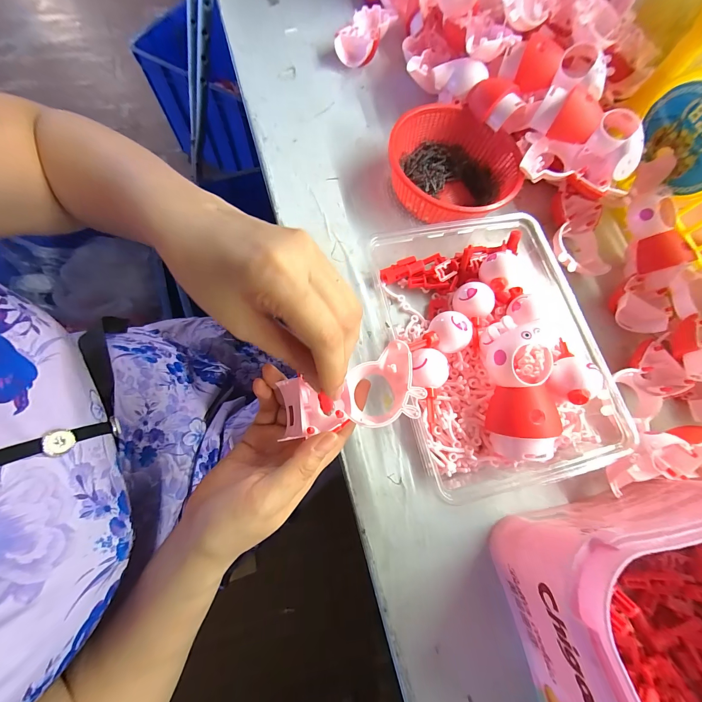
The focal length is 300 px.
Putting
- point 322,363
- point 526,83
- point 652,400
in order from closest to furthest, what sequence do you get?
point 322,363, point 652,400, point 526,83

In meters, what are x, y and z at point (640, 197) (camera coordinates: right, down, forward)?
(0.292, -0.154, 0.304)

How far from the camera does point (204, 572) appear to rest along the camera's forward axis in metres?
0.189

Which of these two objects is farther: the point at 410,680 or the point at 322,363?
the point at 410,680

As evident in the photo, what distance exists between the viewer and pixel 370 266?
303 mm

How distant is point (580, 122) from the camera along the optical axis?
0.275 metres

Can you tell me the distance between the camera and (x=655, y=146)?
1.044ft

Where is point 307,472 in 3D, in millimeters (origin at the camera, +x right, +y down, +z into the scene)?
(-28, 76, 190)

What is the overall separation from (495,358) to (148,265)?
1022 millimetres

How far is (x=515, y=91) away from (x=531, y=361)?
0.282 metres

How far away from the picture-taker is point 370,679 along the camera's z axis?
60.3 centimetres

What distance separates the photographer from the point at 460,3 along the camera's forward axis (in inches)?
12.69

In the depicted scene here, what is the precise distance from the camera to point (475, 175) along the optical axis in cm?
34.3

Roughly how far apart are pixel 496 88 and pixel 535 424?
13.14 inches

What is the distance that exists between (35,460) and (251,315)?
6.64 inches

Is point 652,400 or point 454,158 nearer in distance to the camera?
point 652,400

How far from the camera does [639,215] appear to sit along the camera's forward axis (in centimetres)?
30.0

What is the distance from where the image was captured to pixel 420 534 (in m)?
0.238

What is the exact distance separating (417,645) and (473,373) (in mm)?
205

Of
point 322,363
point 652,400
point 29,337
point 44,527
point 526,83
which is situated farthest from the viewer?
point 526,83

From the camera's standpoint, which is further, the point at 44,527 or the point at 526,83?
the point at 526,83

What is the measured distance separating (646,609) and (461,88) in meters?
0.507

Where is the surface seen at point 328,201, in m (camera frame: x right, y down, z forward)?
(-0.024, -0.159, 0.321)
